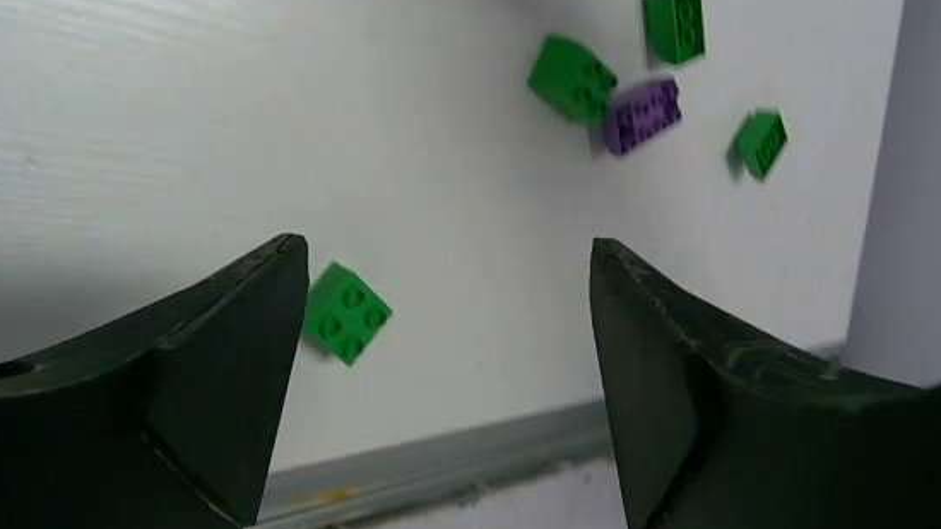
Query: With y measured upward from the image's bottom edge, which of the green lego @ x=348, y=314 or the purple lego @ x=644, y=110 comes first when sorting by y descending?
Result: the purple lego
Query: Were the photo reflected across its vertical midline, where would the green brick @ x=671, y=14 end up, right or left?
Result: left
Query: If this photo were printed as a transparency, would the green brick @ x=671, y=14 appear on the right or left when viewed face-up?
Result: right
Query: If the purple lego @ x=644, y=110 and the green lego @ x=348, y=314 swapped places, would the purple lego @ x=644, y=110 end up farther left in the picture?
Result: yes
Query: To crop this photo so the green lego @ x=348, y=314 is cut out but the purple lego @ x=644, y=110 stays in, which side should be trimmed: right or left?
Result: left
